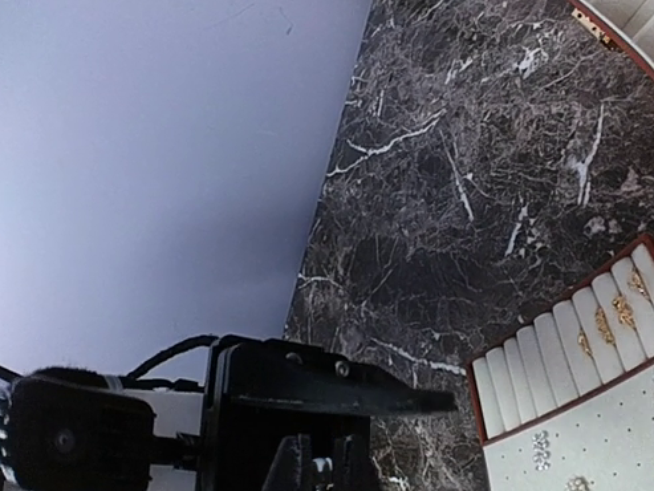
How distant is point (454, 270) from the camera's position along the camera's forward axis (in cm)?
37.2

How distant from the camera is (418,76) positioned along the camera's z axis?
49.5cm

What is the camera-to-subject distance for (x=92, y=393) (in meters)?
0.126

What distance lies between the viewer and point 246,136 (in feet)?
2.269

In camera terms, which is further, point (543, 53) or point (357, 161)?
point (357, 161)

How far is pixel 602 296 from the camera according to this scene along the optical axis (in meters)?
0.214

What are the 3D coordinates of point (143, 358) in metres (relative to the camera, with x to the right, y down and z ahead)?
(-0.293, 0.185, 0.676)

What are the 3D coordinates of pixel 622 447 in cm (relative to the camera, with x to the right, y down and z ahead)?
(14.6, 10.1, 17.7)

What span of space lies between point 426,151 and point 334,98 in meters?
0.334

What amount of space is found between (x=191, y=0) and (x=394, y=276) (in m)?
0.536

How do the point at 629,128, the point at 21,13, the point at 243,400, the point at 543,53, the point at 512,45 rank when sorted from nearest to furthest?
the point at 243,400, the point at 629,128, the point at 543,53, the point at 512,45, the point at 21,13

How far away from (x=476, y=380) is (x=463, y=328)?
61 mm

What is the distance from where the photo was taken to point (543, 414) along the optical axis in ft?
0.754

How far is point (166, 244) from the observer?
67.0 cm

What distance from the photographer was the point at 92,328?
0.641m

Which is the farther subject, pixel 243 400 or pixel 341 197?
pixel 341 197

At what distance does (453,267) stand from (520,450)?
174 mm

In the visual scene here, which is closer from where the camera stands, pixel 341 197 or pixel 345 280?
pixel 345 280

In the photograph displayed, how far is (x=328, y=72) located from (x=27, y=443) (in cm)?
71.9

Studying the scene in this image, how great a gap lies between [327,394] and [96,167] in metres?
0.618

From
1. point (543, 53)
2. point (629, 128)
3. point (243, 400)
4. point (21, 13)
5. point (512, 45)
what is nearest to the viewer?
point (243, 400)

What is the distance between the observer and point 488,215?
346 mm

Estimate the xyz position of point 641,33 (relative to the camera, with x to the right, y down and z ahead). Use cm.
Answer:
(17.4, -11.4, 19.0)
